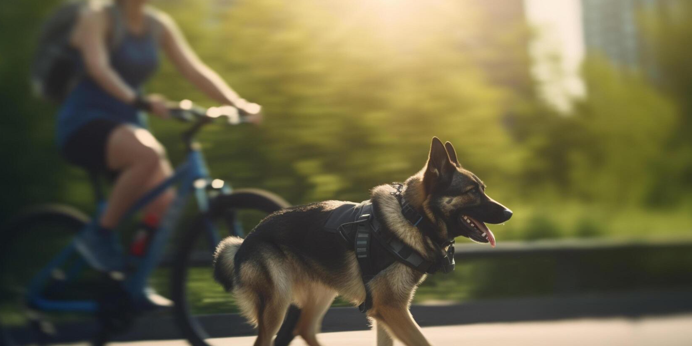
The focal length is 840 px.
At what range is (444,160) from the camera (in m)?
2.85

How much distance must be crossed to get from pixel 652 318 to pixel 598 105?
8.90ft

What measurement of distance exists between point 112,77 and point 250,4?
3480 mm

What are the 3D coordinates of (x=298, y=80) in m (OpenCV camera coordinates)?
(-0.37, -0.72, 6.55)

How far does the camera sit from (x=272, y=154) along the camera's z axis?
20.7ft

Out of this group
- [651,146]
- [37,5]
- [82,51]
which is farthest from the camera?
[651,146]

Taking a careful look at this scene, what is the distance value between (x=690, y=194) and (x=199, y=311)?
941 centimetres

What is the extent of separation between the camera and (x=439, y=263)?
306cm

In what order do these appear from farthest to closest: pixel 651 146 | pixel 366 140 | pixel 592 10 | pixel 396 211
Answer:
pixel 592 10, pixel 651 146, pixel 366 140, pixel 396 211

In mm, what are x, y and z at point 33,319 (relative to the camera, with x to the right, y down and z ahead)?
(-1663, 779, 4495)

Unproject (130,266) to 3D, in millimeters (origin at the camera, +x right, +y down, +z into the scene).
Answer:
(-1076, 468, 4205)

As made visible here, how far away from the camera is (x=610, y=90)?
1003 centimetres

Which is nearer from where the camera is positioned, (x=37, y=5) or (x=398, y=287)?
(x=398, y=287)

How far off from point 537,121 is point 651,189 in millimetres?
2850

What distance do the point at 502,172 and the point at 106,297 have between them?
298 cm

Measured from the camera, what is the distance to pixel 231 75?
23.3ft

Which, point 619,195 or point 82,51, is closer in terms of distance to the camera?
point 82,51

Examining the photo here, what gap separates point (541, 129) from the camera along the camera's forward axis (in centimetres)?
771

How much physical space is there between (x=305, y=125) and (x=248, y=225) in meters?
2.43

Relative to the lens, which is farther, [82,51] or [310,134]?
[310,134]

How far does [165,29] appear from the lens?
444 cm

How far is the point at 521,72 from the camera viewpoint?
852 cm

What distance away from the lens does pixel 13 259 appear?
4719mm
